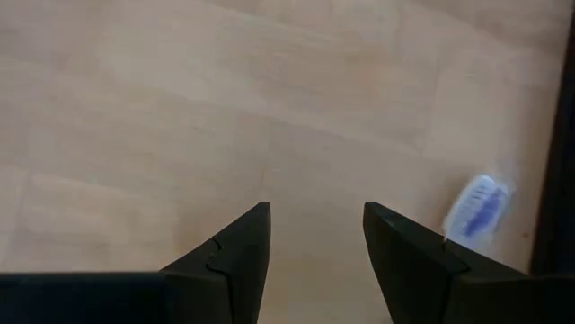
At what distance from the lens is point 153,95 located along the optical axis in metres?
0.137

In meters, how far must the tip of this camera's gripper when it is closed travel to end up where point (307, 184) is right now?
0.030

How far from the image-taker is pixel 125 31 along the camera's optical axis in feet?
0.453

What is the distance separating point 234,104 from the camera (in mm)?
138

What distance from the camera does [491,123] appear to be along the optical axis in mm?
144

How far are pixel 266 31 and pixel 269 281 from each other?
0.119 metres

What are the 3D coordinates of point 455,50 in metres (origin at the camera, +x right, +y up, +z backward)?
(0.084, 0.057, -0.146)

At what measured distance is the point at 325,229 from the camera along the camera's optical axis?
0.449 ft

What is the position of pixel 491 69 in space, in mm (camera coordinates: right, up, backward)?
(103, 48, -146)

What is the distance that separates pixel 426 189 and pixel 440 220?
17mm

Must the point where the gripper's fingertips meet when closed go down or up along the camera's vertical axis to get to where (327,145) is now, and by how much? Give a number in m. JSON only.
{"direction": "up", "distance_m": 0.027}

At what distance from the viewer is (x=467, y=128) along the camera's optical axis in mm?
143

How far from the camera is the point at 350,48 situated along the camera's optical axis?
0.469 feet

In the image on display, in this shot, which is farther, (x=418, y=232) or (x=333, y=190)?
(x=333, y=190)

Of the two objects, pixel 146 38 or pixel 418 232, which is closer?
pixel 418 232

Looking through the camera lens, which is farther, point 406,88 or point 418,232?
point 406,88

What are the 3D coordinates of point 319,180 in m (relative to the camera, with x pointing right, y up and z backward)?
(0.014, -0.008, -0.138)

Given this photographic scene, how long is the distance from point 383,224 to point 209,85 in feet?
0.330

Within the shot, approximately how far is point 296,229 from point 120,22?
130 mm

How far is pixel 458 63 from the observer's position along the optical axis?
0.145 meters

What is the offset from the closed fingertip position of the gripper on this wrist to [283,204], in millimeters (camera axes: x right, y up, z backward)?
(-13, -1, -27)

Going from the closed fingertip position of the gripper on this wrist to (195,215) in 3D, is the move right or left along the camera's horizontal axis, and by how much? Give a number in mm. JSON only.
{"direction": "left", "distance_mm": 54}

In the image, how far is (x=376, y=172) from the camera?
0.458ft

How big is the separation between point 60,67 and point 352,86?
0.139 m

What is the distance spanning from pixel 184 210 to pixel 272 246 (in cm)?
4.4
